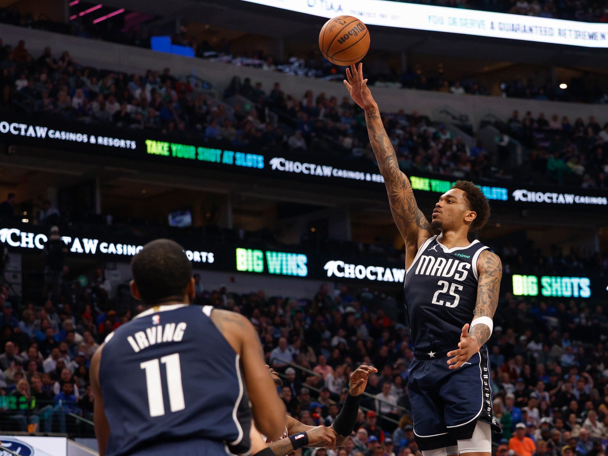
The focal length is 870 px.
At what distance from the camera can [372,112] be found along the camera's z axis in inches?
224

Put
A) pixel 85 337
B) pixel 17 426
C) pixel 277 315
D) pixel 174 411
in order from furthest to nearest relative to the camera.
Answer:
pixel 277 315, pixel 85 337, pixel 17 426, pixel 174 411

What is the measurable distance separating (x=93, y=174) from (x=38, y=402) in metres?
15.3

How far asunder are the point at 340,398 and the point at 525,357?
8.07 metres

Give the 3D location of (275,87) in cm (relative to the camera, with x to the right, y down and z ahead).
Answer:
(-95, -472, 2932)

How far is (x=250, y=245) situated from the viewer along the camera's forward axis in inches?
986

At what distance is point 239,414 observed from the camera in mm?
3189

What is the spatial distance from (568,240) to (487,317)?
3298 centimetres

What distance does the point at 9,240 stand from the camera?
66.2ft

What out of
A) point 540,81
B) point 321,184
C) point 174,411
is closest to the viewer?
point 174,411

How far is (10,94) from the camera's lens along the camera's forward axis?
21839 mm

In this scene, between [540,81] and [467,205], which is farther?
[540,81]

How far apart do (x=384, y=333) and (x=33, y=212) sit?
10.9 m

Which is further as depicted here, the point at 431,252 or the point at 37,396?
the point at 37,396

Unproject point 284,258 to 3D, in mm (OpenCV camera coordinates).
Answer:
(-556, 897, 25355)

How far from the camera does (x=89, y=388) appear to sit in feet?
43.8

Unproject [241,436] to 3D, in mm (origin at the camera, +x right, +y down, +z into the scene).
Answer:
(-227, 752, 3147)

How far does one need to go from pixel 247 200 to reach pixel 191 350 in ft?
91.0

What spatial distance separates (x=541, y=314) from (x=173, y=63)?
46.6 ft

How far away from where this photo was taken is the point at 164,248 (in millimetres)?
3200

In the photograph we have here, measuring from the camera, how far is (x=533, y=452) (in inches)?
602

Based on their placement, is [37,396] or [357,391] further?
[37,396]

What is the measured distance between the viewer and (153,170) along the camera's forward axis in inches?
1039
